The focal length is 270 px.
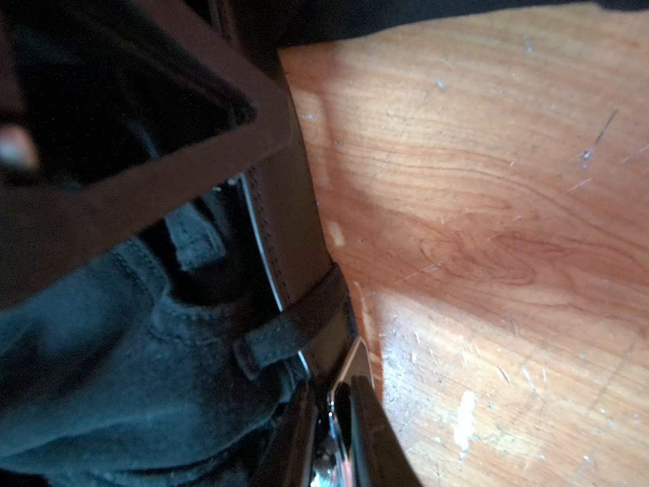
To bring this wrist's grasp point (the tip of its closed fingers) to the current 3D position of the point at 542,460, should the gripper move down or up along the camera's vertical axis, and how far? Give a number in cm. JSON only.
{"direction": "down", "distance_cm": 3.8}

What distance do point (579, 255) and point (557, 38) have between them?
0.237 ft

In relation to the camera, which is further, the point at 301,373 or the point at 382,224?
the point at 382,224

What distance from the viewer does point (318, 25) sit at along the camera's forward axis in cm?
11.0

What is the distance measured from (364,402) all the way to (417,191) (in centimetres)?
7.7

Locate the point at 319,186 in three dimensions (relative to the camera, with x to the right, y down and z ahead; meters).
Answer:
(-0.002, -0.025, 0.126)

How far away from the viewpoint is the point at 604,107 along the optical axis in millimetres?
89

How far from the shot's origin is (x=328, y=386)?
0.317 feet

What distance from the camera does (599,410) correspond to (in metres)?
0.106

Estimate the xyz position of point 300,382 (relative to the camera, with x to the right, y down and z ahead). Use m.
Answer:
(-0.008, 0.043, 0.091)

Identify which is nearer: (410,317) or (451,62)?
(451,62)

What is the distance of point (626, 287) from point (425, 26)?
0.385 feet

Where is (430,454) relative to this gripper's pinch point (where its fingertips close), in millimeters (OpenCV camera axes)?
(48, 46, 36)

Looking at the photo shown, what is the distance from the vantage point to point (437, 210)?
4.39 inches

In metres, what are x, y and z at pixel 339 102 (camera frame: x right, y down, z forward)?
(0.007, -0.056, 0.116)

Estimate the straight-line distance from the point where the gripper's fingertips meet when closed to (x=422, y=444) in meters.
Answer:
0.070

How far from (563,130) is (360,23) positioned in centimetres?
8.4

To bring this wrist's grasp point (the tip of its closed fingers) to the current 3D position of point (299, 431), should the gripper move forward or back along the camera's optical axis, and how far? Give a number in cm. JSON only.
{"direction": "back", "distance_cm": 2.5}

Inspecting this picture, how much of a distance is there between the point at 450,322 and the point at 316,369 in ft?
0.206

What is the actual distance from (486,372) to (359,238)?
7.7cm

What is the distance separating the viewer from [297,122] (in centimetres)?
12.1

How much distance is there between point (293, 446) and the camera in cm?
6.6

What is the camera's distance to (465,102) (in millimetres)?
102

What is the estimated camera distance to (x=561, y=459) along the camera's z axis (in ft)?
0.372
